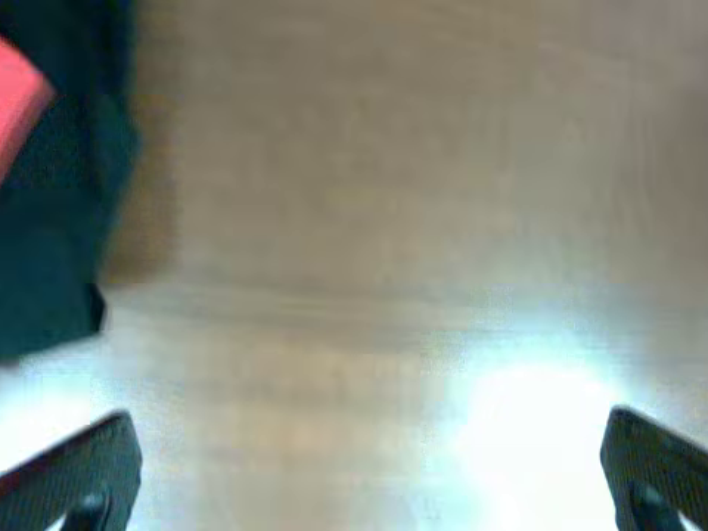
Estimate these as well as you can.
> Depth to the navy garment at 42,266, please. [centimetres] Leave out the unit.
24.1
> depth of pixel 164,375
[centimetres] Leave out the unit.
30.2
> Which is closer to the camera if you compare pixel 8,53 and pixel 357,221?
pixel 8,53
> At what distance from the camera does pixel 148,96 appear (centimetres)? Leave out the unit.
27.2
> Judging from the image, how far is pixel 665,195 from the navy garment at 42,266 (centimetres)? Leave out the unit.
36.3
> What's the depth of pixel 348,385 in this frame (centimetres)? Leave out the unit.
31.1
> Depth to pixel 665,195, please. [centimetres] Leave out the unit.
29.9
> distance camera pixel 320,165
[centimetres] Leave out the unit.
28.4
